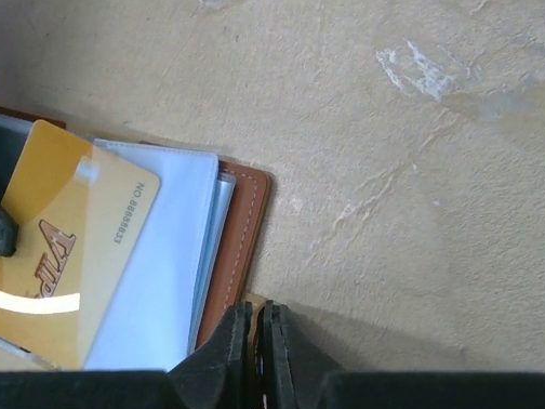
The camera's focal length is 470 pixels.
**If I crop the image to keep only what lies right of the gripper, will the gold card seen at 80,195 still be in the crop?
[A] yes [B] no**
[B] no

**Would a small pan to the right move the gold card seen at 80,195 closer to the edge of the picture?
[A] yes [B] no**
[A] yes

